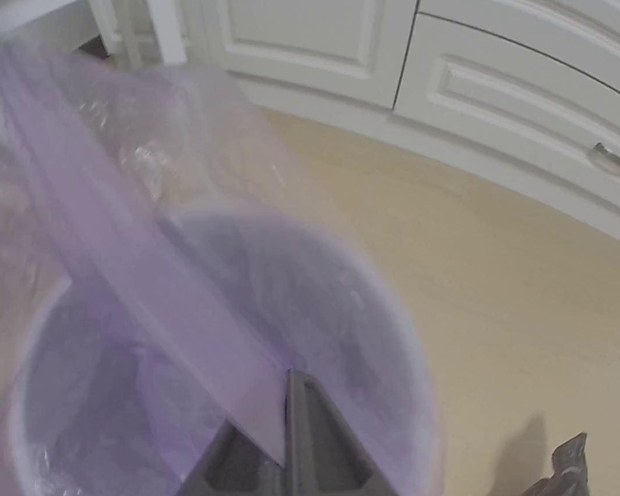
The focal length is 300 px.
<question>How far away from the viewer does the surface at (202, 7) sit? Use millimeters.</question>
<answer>448 mm.</answer>
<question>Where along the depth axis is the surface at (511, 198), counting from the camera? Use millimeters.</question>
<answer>520 mm.</answer>
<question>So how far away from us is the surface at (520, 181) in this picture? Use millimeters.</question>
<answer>504 mm.</answer>
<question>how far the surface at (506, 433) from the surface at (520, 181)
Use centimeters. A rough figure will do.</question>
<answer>43 cm.</answer>
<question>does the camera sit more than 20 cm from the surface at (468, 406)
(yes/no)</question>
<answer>Yes.</answer>
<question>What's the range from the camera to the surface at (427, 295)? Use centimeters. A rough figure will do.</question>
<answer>42 cm.</answer>
